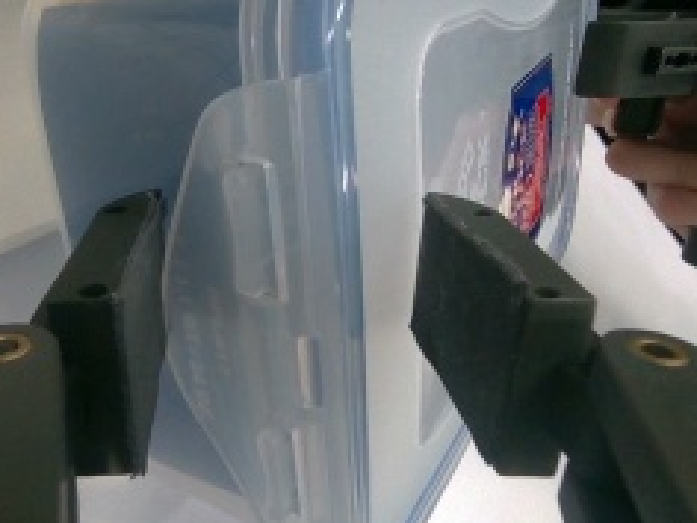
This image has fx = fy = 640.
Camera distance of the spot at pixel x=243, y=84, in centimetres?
Around 9.6 cm.
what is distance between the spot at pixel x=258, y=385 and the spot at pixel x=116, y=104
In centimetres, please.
Around 5.9 cm.
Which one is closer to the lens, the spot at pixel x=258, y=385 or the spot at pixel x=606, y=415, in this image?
That's the spot at pixel x=606, y=415.
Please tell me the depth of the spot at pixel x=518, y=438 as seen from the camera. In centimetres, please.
Around 8.7 cm.
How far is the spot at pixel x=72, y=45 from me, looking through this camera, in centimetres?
About 11.7 cm.
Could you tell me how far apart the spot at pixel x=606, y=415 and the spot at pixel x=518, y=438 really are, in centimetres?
It's about 1.8 cm.
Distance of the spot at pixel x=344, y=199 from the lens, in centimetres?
Close to 9.6 cm.
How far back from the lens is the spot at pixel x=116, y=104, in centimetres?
About 11.5 cm from the camera.
